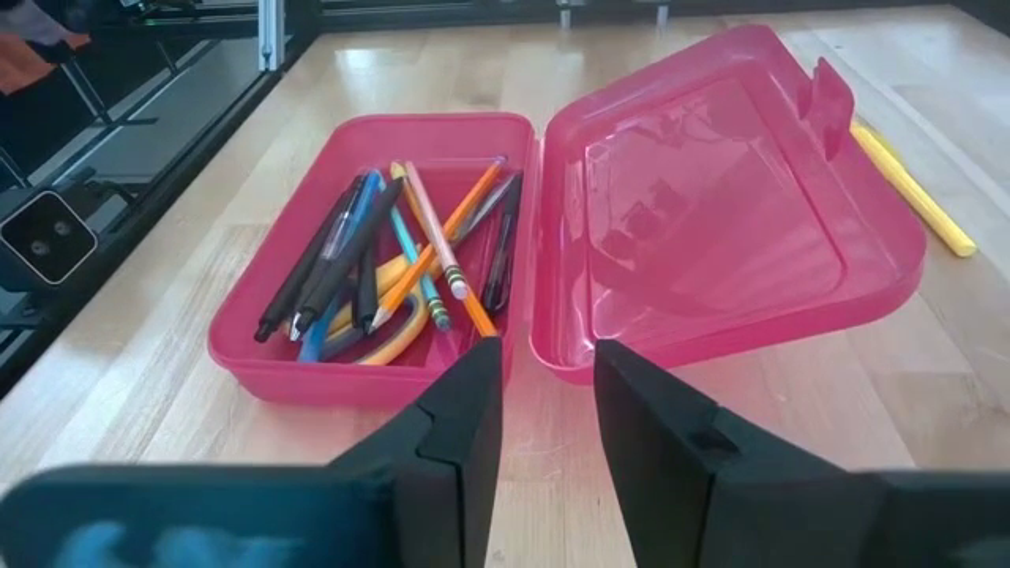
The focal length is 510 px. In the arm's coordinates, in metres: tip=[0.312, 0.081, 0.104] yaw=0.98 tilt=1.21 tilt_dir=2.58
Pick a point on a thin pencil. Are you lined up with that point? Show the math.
Thin pencil: pixel (395, 298)
Going straight down, the gripper lands at: (558, 567)
Offset right in the picture ~ -0.070 m
Offset up in the picture ~ 0.110 m
Picture right, in the arm's axes = (cos(yaw), sin(yaw)) = (cos(0.98), sin(0.98)) = (0.557, 0.830)
Picture up, in the arm's axes = (-sin(yaw), cos(yaw)) = (-0.830, 0.557)
Move = offset right * picture right + offset up * picture up = -0.070 * (0.557, 0.830) + 0.110 * (-0.830, 0.557) = (-0.130, 0.003) m
Goal = tip + move = (0.312, 0.081) + (-0.130, 0.003) = (0.182, 0.084) m
Distance to move = sqrt((-0.130)**2 + 0.003**2) = 0.130 m
Lined up (within 0.02 m)? 0.130 >= 0.02, so no
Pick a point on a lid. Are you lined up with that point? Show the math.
Lid: pixel (728, 235)
Going straight down, the gripper lands at: (558, 567)
Offset right in the picture ~ 0.082 m
Offset up in the picture ~ 0.109 m
Picture right, in the arm's axes = (cos(yaw), sin(yaw)) = (cos(0.98), sin(0.98)) = (0.557, 0.830)
Picture up, in the arm's axes = (-sin(yaw), cos(yaw)) = (-0.830, 0.557)
Move = offset right * picture right + offset up * picture up = 0.082 * (0.557, 0.830) + 0.109 * (-0.830, 0.557) = (-0.045, 0.129) m
Goal = tip + move = (0.312, 0.081) + (-0.045, 0.129) = (0.267, 0.210) m
Distance to move = sqrt((-0.045)**2 + 0.129**2) = 0.137 m
Lined up (within 0.02 m)? 0.137 >= 0.02, so no
